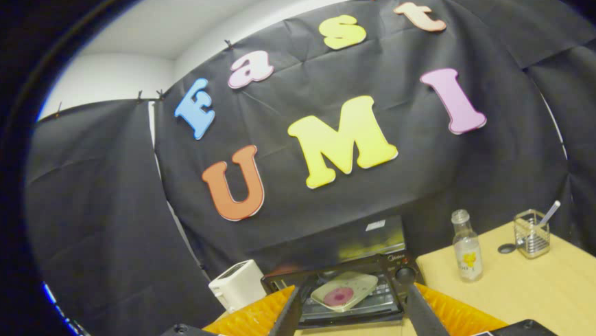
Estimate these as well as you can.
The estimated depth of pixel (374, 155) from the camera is 75.7 cm.
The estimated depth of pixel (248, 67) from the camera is 97.4 cm.
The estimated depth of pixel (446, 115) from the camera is 65.6 cm.
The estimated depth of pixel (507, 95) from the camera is 54.4 cm.
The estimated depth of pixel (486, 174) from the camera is 58.6 cm.
